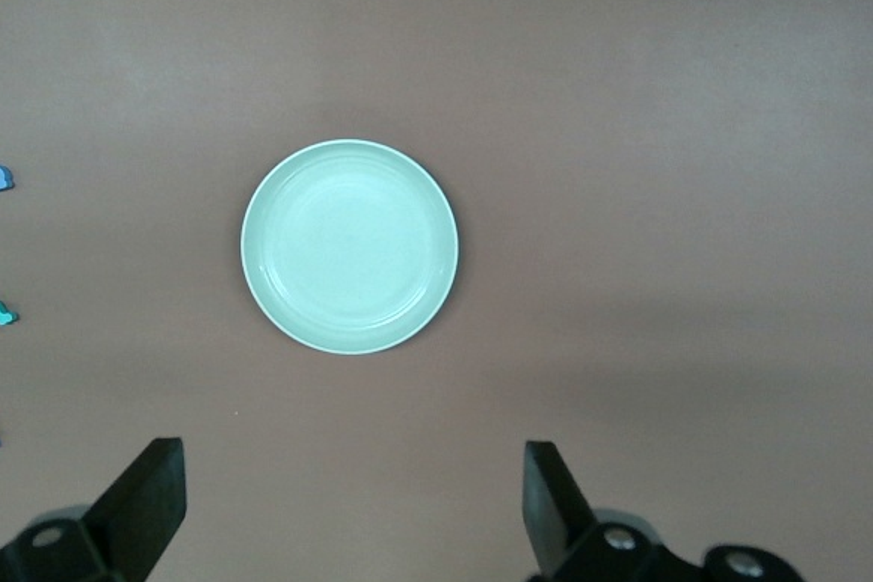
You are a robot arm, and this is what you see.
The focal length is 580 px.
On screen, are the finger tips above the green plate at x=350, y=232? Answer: no
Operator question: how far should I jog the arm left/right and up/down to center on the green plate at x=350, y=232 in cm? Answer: 3.0 centimeters left, 2.5 centimeters up
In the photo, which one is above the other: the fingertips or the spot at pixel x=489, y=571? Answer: the fingertips
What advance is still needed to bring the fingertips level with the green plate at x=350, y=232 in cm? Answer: around 38.6 centimeters
